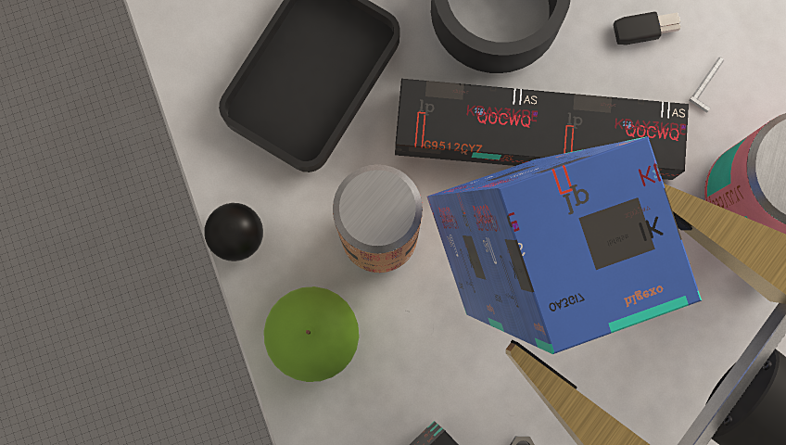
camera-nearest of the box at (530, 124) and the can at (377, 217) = the can
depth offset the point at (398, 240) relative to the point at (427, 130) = -11cm
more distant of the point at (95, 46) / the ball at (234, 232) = the point at (95, 46)
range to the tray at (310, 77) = 85cm
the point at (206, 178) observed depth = 85cm
